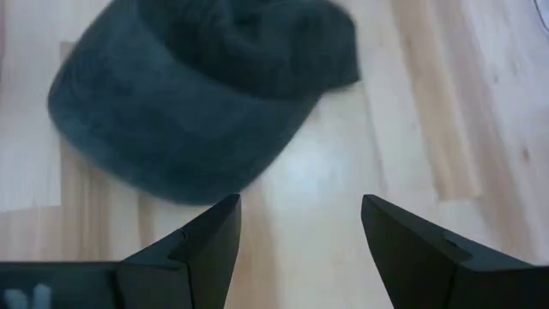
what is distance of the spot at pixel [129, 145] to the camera 15.1 centimetres
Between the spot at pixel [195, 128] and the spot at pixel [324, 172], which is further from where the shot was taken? the spot at pixel [324, 172]
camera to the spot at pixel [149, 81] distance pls 15.6 centimetres
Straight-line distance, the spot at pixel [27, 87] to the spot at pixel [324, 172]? 20.8 centimetres
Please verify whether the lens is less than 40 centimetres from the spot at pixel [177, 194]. yes
